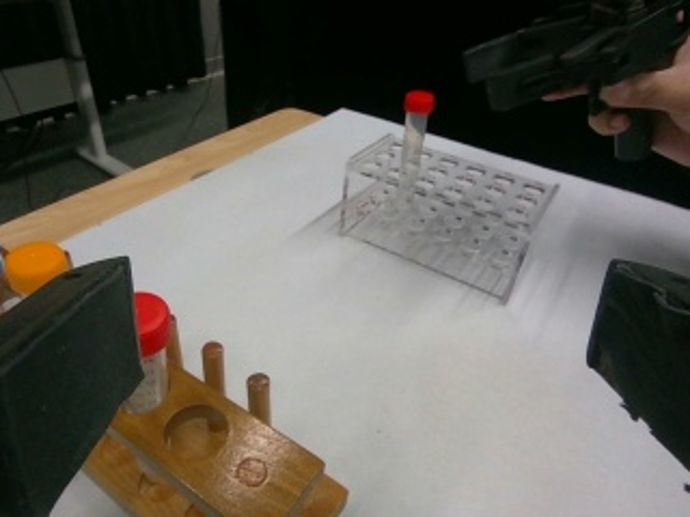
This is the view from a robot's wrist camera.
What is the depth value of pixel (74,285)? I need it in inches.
Its depth is about 3 in.

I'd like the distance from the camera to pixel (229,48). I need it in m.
1.44 m or so.

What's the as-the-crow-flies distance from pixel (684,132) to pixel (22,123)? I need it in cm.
About 227 cm, straight-line.

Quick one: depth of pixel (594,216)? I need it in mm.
492 mm or so.

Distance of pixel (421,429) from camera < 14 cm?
Nope.

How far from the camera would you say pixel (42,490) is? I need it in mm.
Its depth is about 60 mm.

